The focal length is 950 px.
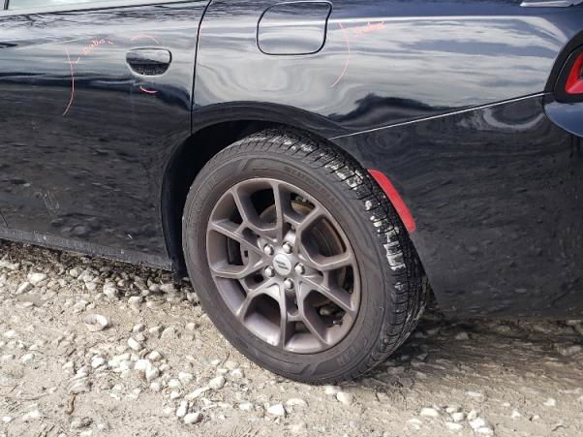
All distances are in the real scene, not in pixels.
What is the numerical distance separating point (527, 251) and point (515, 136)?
0.31 meters

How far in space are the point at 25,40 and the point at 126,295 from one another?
41.6 inches

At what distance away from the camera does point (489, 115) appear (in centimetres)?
230

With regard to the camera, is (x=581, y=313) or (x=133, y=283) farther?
(x=133, y=283)

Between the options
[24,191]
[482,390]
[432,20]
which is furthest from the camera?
[24,191]

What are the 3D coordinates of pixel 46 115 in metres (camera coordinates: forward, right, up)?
(3.10, -0.81, 0.34)

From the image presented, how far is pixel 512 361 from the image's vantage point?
2.98 m

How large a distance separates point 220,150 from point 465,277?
0.83m

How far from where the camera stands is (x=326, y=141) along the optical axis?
2.60 meters

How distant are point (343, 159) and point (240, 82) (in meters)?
0.36

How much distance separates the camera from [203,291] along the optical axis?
2.99m

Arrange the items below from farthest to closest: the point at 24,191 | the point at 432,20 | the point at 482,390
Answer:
the point at 24,191 > the point at 482,390 > the point at 432,20

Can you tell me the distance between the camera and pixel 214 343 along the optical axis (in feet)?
10.6

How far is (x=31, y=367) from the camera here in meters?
3.20

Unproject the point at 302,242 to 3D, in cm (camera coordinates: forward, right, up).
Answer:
(272, 3, -7)

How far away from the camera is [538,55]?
2221mm

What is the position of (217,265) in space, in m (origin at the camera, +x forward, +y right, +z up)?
(2.91, -0.23, -0.14)

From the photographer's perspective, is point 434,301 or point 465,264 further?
point 434,301

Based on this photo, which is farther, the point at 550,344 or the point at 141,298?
the point at 141,298

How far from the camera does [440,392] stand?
112 inches

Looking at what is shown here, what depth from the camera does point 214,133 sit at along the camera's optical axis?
286cm

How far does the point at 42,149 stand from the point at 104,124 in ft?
1.12

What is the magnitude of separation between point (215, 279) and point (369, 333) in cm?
53
